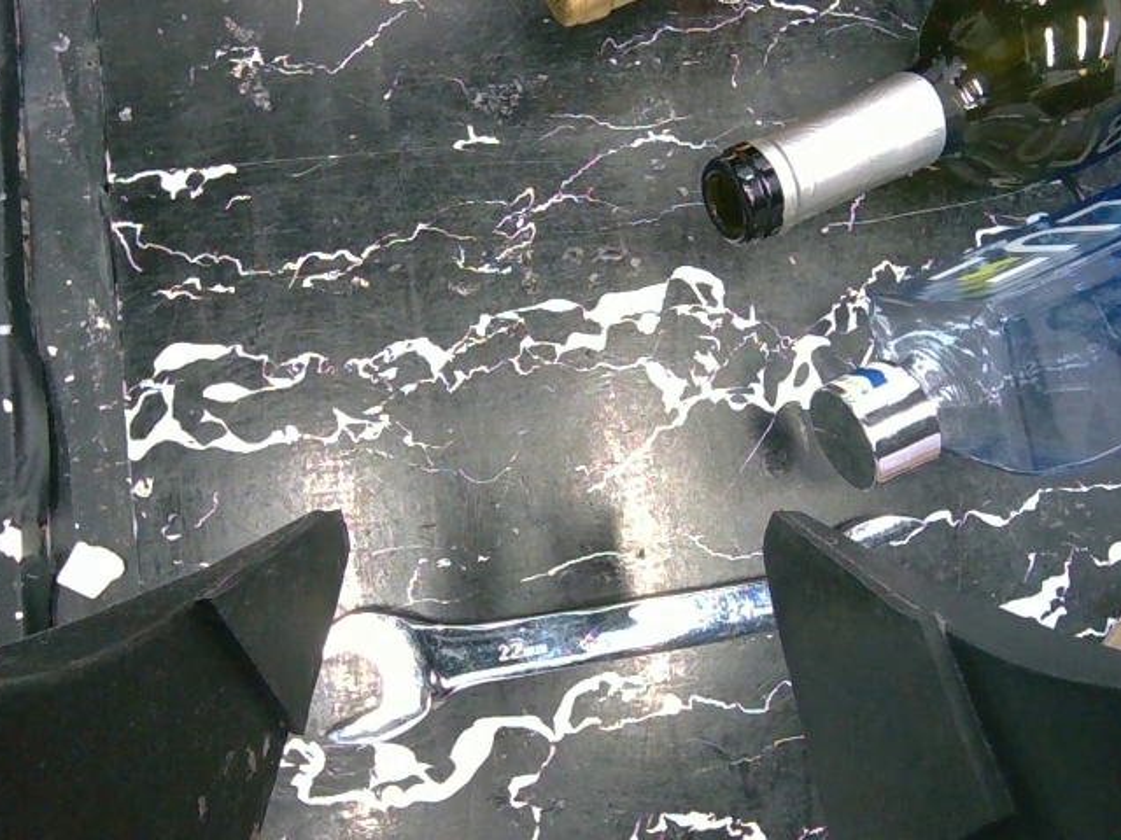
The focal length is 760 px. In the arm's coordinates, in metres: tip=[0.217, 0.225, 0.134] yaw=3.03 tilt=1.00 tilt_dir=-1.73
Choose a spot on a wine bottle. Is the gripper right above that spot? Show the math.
Wine bottle: pixel (1044, 79)
Where the gripper would land: (527, 523)
Error right in the image ≈ 0.149 m
Error up in the image ≈ 0.127 m
Image right, in the arm's axes = (cos(yaw), sin(yaw)) = (cos(3.03), sin(3.03)) = (-0.994, 0.111)
Image up, in the arm's axes = (-sin(yaw), cos(yaw)) = (-0.111, -0.994)
Move = error right · image right + error up · image up = 0.149 · (-0.994, 0.111) + 0.127 · (-0.111, -0.994) = (-0.162, -0.110) m
New position = tip + move = (0.217, 0.225) + (-0.162, -0.110) = (0.055, 0.115) m
Length of the move = √((-0.162)² + (-0.110)²) = 0.196 m
Lined up (within 0.02 m)? 0.196 ≥ 0.02, so no
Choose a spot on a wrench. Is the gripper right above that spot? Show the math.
Wrench: pixel (435, 660)
Where the gripper would land: (527, 523)
Error right in the image ≈ -0.031 m
Error up in the image ≈ -0.046 m
Image right, in the arm's axes = (cos(yaw), sin(yaw)) = (cos(3.03), sin(3.03)) = (-0.994, 0.111)
Image up, in the arm's axes = (-sin(yaw), cos(yaw)) = (-0.111, -0.994)
Move = error right · image right + error up · image up = -0.031 · (-0.994, 0.111) + (-0.046) · (-0.111, -0.994) = (0.036, 0.042) m
New position = tip + move = (0.217, 0.225) + (0.036, 0.042) = (0.253, 0.267) m
Length of the move = √(0.036² + 0.042²) = 0.055 m
Lined up (within 0.02 m)? 0.055 ≥ 0.02, so no
